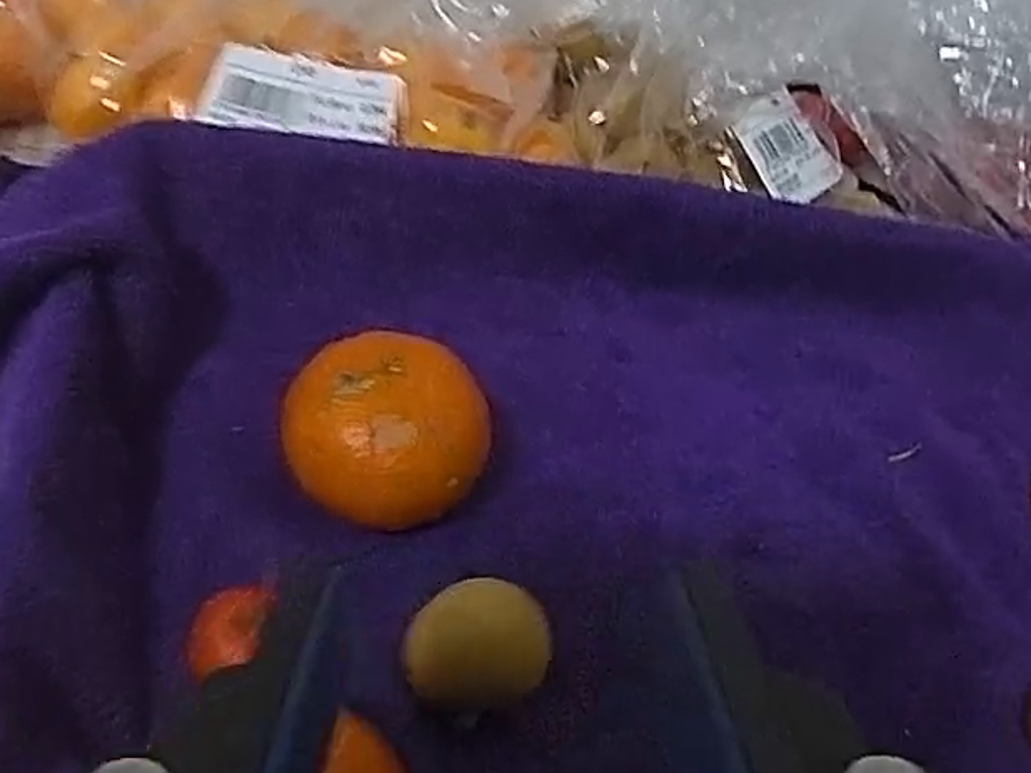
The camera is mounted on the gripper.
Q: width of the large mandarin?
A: 4.2 cm.
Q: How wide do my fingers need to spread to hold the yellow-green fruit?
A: 2.7 cm.
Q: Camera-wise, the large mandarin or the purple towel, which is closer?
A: The large mandarin.
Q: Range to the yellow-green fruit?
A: 17.5 cm.
